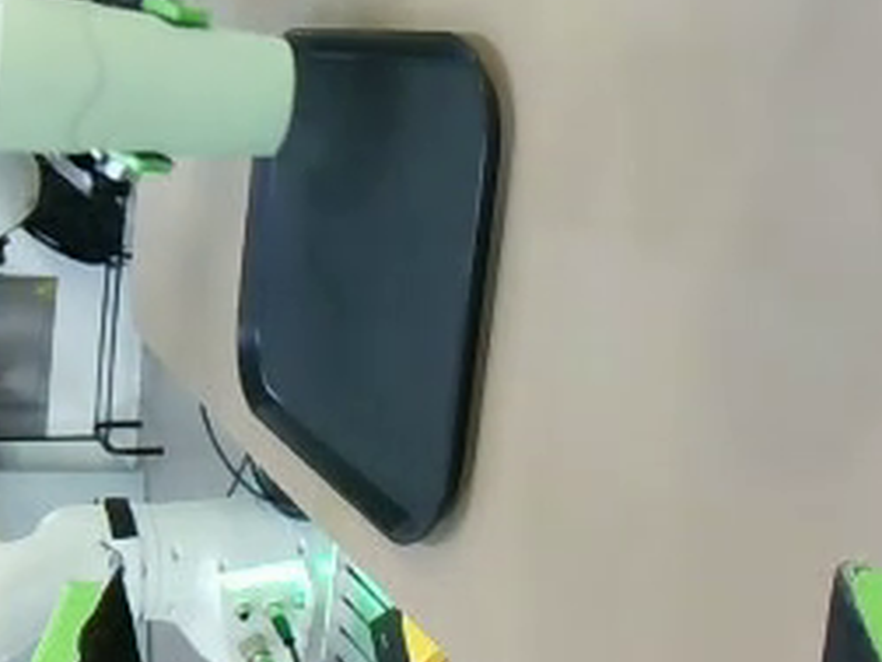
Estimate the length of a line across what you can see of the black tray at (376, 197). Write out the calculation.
Real span: about 26.2 cm
Edges: (343, 493), (390, 33)
Span in pixels = sqrt((390 - 343)^2 + (493 - 33)^2) = 462 px
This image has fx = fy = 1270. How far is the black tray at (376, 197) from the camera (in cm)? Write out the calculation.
Distance = focal length * real span / span in pixels = 1270 * 26.2 / 462 = 72.0 cm
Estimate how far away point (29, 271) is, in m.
4.369
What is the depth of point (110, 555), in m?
1.087
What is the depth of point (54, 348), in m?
4.450
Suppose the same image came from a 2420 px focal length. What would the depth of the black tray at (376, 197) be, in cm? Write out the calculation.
Distance = focal length * real span / span in pixels = 2420 * 26.2 / 462 = 137.2 cm
